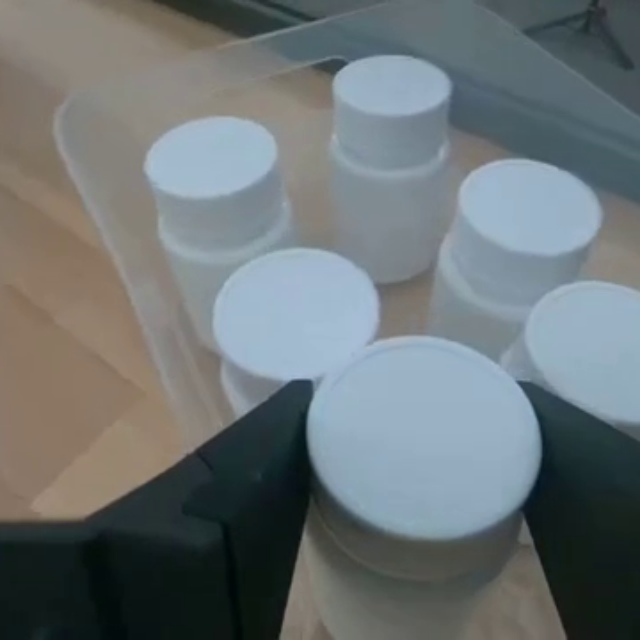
the bottle at x=388, y=148 measured width:
1.5 inches.
object length the bottle at x=388, y=148:
3.0 inches.
the round cap at x=210, y=160 real width:
1.3 inches.
